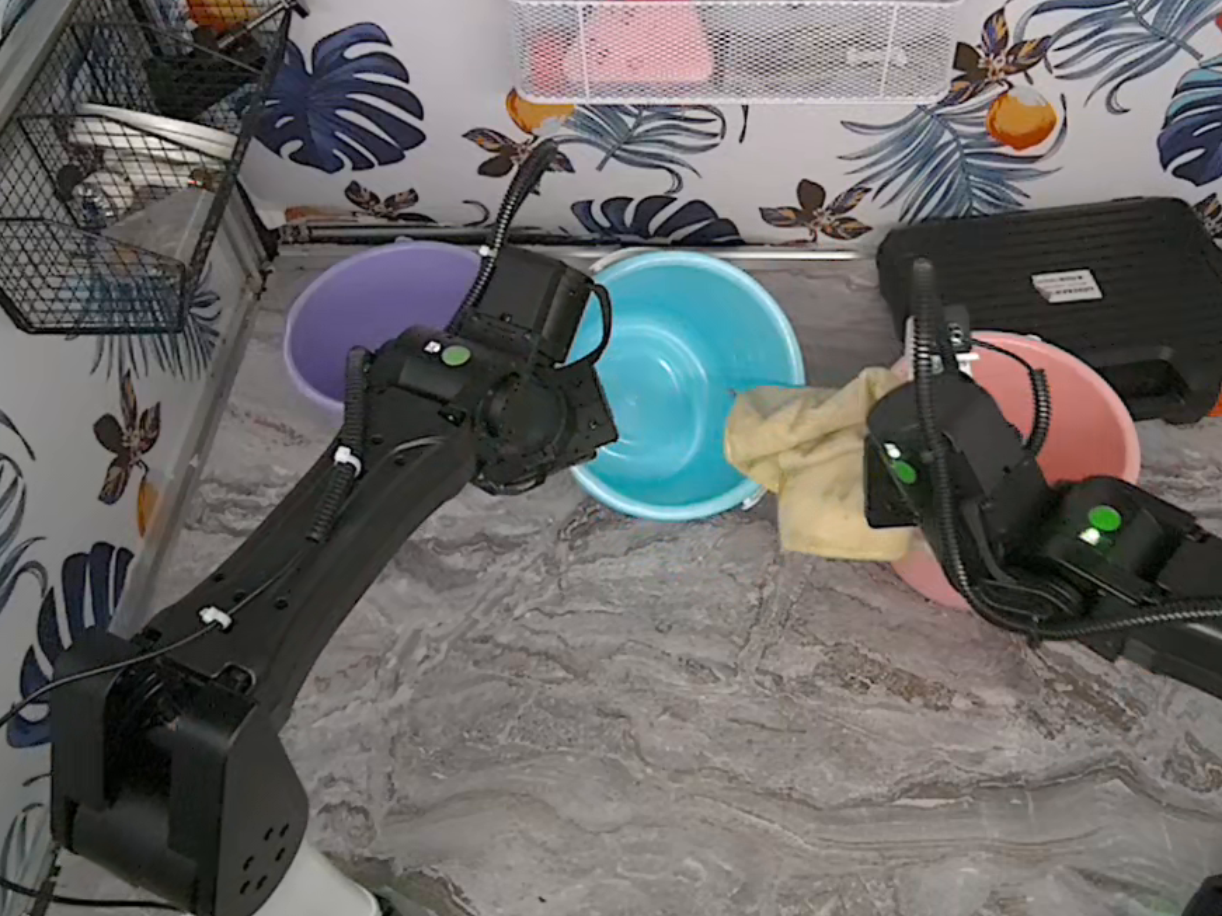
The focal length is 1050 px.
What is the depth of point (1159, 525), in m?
0.534
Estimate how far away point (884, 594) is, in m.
0.970
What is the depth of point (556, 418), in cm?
71.7
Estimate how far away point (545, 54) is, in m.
0.901
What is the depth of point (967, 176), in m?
1.190
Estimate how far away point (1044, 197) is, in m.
1.210
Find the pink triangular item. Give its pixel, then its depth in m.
(651, 41), 0.890 m
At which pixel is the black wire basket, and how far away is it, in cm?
(79, 184), 85.0 cm
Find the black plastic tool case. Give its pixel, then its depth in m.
(1148, 282), 1.119 m
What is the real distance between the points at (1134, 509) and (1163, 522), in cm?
1.6
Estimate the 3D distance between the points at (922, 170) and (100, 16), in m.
0.823
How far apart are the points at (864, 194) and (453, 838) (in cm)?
79.3
